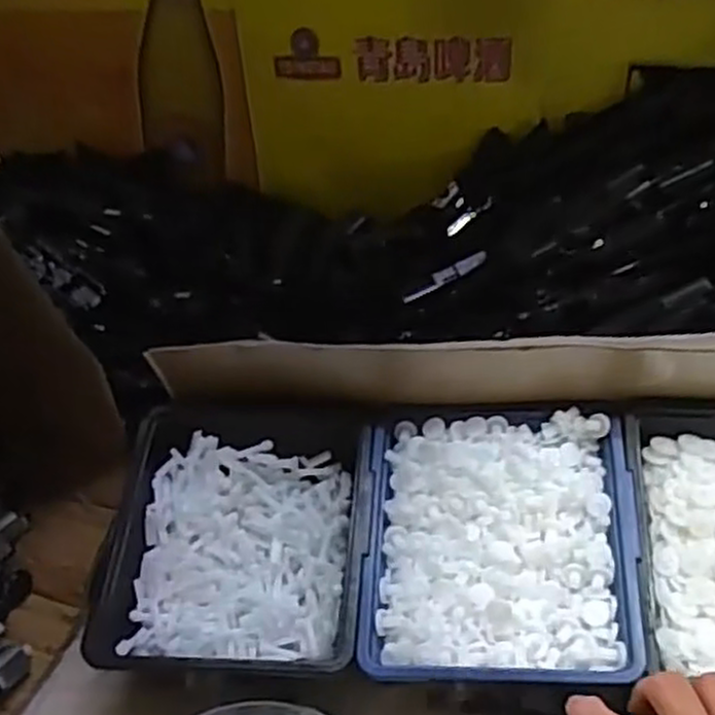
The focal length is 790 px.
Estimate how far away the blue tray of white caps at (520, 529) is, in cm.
44.0
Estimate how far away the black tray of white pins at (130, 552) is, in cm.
46.0
